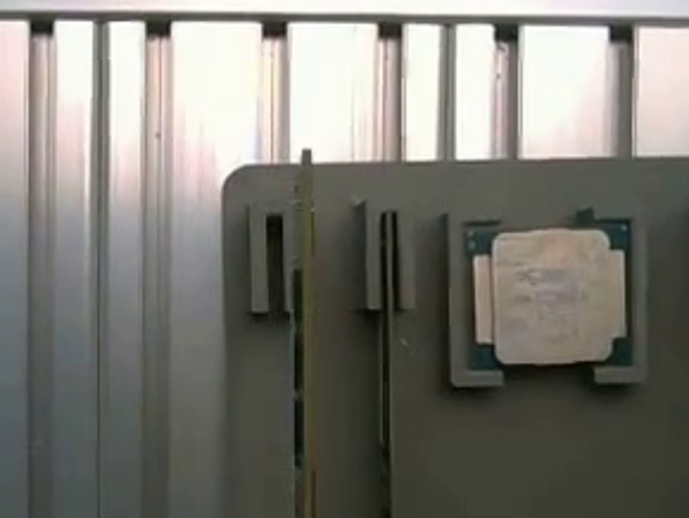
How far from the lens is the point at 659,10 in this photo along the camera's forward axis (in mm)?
342

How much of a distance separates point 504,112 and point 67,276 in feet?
0.528

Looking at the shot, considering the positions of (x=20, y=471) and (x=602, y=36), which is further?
(x=602, y=36)

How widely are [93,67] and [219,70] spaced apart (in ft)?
0.142

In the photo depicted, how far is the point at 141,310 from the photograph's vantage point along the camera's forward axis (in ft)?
1.039

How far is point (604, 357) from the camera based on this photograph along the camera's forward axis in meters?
0.312

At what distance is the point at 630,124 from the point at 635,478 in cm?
12.2

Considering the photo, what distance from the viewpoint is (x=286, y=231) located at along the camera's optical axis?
296 mm

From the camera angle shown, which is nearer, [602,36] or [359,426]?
[359,426]

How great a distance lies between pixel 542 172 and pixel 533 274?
3.9cm

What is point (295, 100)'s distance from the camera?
327 millimetres

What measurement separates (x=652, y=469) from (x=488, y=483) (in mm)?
56

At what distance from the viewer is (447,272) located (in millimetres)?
318

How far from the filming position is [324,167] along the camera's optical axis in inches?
12.60

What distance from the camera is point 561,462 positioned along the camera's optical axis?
1.054ft

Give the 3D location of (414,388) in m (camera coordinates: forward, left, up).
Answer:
(0.317, -0.023, -0.044)

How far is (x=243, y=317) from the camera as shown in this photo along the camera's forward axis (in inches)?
12.40

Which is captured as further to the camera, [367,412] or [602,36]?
[602,36]

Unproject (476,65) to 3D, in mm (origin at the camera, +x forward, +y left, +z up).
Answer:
(335, -44, 66)

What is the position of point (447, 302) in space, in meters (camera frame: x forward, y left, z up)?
(0.318, -0.034, -0.015)

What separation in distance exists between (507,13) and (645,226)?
0.087 m
